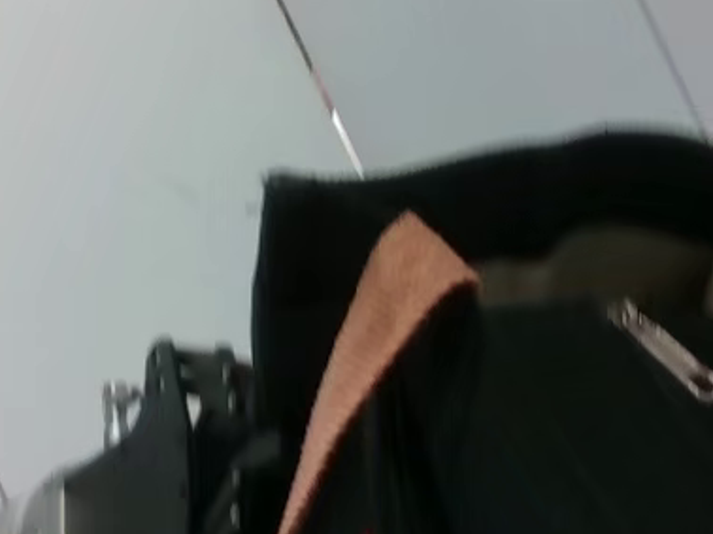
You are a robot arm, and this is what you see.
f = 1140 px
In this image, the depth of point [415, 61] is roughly 947 millimetres.
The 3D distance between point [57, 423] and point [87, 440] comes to 28 millimetres.
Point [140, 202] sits 966 millimetres from the camera.
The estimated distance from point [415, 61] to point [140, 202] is 260 millimetres.
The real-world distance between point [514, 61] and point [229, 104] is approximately 271 millimetres.
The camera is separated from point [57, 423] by 916 millimetres.
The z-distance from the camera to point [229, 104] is 1009 millimetres.
